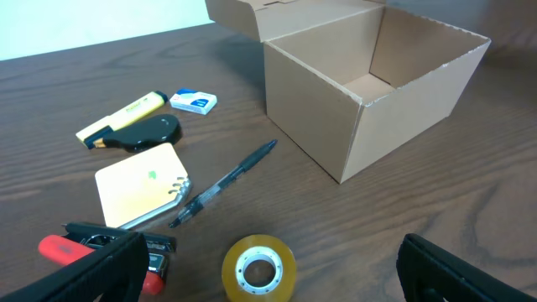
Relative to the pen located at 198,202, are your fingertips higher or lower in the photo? lower
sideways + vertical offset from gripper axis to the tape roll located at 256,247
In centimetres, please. 1.1 cm to the left, then 9.0 cm down
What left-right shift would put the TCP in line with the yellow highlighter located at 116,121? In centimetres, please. 18.9 cm to the left
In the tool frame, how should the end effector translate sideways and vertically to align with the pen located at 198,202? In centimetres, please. 6.8 cm to the left, then 8.4 cm down
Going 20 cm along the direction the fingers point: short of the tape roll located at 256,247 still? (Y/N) N
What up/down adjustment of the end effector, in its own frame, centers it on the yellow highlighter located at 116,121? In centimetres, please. 4.0 cm down
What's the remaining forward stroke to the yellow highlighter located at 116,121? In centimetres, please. about 24.2 cm
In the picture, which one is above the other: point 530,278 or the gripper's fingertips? the gripper's fingertips
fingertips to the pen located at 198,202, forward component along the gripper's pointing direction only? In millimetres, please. about 138 mm
